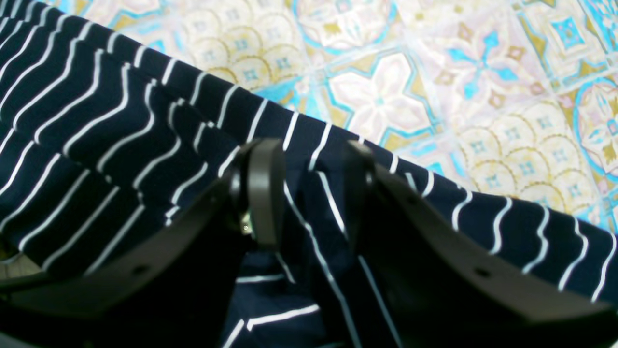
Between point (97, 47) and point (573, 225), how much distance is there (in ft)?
1.23

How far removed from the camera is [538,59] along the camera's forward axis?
21.5 centimetres

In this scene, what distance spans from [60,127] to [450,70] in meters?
0.29

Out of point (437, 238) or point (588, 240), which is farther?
point (588, 240)

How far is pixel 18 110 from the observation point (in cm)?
18.2

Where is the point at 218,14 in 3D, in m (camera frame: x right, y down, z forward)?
(-0.077, -0.136, 0.224)

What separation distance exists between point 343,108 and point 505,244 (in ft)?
0.48

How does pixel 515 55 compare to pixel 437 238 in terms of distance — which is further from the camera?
pixel 515 55

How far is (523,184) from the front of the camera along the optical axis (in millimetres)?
201

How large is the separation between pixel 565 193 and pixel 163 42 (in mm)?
342

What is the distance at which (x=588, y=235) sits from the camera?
0.575ft

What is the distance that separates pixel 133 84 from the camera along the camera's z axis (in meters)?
0.18

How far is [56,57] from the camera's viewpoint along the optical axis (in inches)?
7.64

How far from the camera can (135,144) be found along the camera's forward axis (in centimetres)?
17.4

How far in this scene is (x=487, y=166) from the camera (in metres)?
0.20

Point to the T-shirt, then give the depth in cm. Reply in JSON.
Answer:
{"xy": [96, 120], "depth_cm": 17.7}

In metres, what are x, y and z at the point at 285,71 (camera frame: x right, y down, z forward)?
(-0.019, -0.085, 0.217)

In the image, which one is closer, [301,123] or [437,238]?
[437,238]
